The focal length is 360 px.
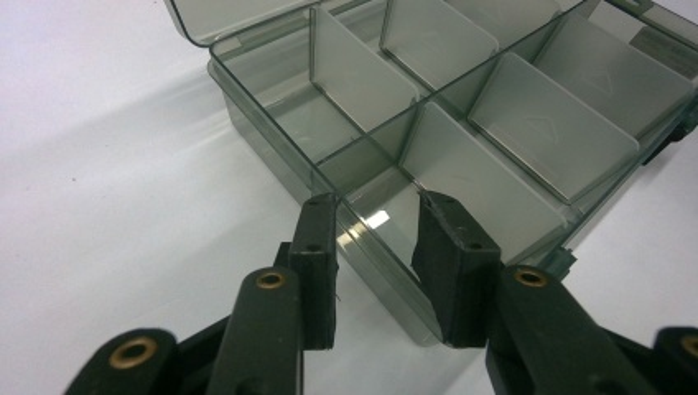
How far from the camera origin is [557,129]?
14.3 centimetres

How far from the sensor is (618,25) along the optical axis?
0.615ft

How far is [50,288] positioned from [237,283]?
6.3 centimetres

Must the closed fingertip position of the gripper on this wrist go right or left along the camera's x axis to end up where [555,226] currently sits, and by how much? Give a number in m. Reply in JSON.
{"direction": "right", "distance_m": 0.053}

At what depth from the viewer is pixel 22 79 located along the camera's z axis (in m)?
0.166

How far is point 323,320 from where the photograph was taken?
0.070 meters

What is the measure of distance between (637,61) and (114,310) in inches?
8.94

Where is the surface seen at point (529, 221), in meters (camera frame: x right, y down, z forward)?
(0.058, 0.008, 0.115)

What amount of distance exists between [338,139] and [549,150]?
0.301 feet

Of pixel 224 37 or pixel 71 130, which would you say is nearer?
pixel 224 37

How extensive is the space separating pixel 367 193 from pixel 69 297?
0.113 meters

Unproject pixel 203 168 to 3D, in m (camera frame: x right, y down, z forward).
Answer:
(-0.062, -0.012, 0.152)

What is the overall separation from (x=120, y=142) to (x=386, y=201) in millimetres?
117

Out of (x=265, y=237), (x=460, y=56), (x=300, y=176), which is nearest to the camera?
(x=300, y=176)

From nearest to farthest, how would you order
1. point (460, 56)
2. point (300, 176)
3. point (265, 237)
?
point (300, 176), point (265, 237), point (460, 56)

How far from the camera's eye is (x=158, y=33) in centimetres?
19.1

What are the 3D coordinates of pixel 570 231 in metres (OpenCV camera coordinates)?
(0.065, 0.010, 0.104)

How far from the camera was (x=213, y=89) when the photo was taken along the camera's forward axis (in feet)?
0.573

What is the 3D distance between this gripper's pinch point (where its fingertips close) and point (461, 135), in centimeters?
4.0

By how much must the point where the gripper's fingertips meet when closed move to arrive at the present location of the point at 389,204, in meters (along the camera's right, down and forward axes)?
(0.007, -0.005, 0.037)

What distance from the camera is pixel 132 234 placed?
0.440 feet

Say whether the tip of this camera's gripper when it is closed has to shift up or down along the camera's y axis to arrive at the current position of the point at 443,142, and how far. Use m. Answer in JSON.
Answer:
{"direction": "up", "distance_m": 0.027}

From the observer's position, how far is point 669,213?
165 millimetres

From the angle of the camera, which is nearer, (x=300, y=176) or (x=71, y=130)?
(x=300, y=176)

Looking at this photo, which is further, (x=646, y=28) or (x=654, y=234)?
(x=646, y=28)

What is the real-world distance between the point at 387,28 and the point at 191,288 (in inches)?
6.13

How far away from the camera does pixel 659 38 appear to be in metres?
0.179
